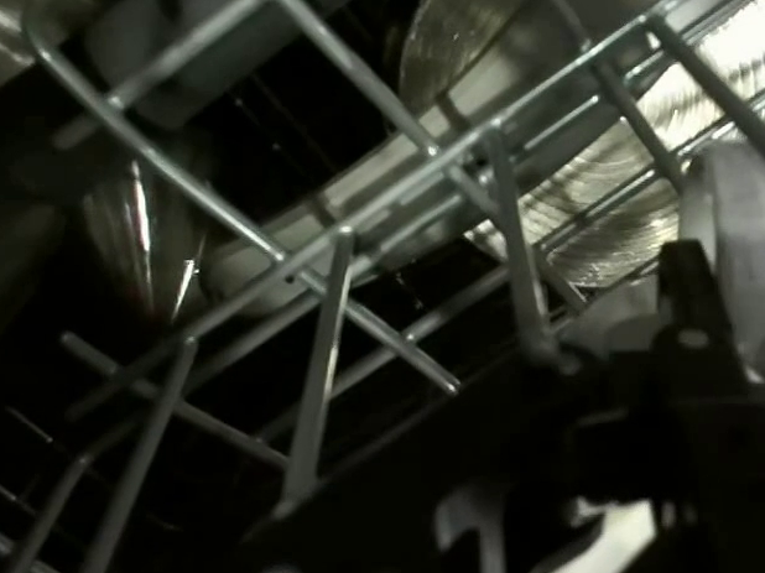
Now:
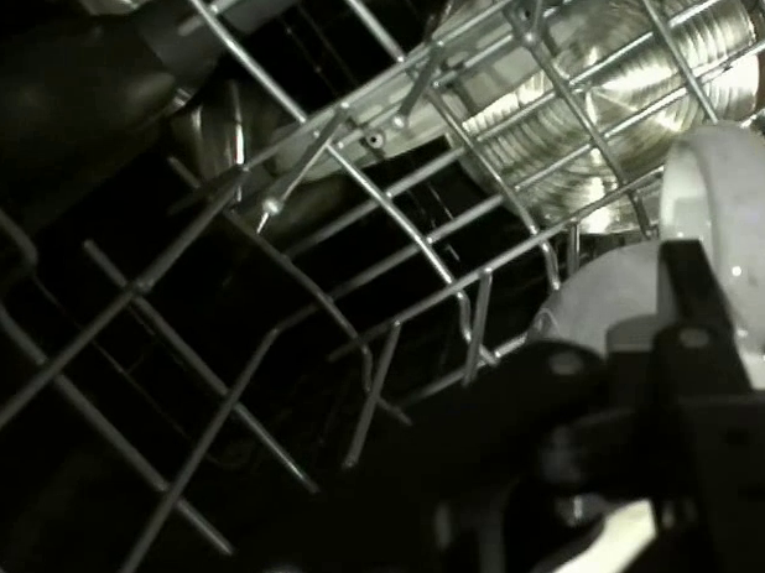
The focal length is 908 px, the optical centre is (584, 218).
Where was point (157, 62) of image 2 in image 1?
[26, 192]
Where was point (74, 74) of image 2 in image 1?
out of view
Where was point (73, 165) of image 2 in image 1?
out of view
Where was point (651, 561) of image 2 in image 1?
on the gripper
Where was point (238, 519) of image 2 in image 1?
out of view
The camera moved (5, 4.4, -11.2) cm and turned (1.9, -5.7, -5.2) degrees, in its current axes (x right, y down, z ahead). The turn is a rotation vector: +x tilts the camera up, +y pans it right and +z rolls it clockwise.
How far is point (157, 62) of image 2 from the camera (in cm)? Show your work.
Match in image 1: (26, 192)
Lens distortion: small
Corrected for the turn = (26, 192) rotated by (-1.9, 5.7, 5.2) degrees = (147, 179)
Parallax in y = 179 - 62 = 117 px
Pixels from centre = 179 - 218 = -39 px
Depth = (focal length * move down - pixels from centre * move ahead) / parallax = (908 * 4.4 - (-39) * (-11.2)) / 117 = (3995.2 - 436.8) / 117 = 3558.4 / 117 = 30.4 cm
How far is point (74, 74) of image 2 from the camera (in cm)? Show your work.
Match in image 1: out of view, so can't triangulate
Estimated depth ≈ 27.9 cm
